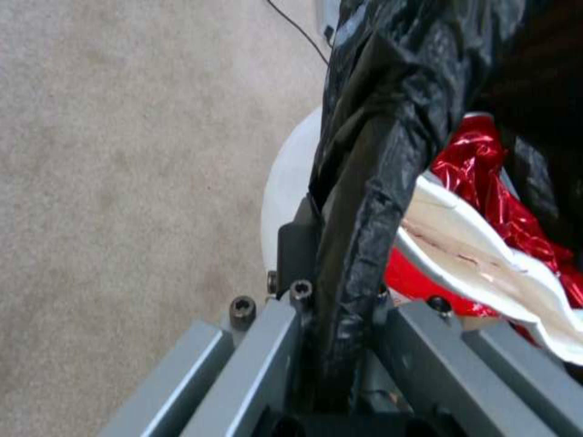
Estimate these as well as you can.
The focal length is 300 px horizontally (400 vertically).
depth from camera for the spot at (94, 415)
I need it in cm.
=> I'd estimate 37.4 centimetres.
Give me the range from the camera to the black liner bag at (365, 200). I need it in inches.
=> 2.9 inches from the camera.
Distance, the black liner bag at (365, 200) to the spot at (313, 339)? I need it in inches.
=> It's about 1.4 inches.
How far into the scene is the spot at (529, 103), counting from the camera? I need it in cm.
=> 17.2 centimetres, roughly.
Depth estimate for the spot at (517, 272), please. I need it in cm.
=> Estimated at 10.9 centimetres.
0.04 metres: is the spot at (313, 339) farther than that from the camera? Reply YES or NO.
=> YES
